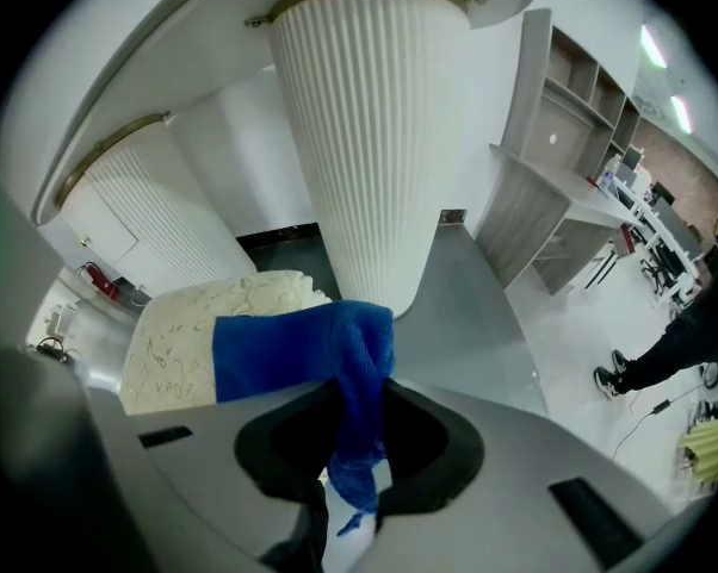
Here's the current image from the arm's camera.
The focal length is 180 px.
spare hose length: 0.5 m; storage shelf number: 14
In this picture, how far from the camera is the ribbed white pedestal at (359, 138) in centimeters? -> The ribbed white pedestal at (359, 138) appears at a camera distance of 18.8 cm.
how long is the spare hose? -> the spare hose is 0.5 m long.
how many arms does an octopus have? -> eight arms
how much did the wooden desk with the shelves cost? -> can't tell from a photo
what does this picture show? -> a wide-angle view of a robot gripper pinching a blue cloth in an indoor room with ribbed white columns and office-style furniture.
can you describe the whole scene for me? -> a black gripper is holding a blue cloth in front of ribbed white columns, with a cream patterned item next to it. off to the right there's a greyish wooden desk with shelves on a pale floor. a person's leg in dark trousers and black shoes is visible at the right edge, with more desks and clutter further back.
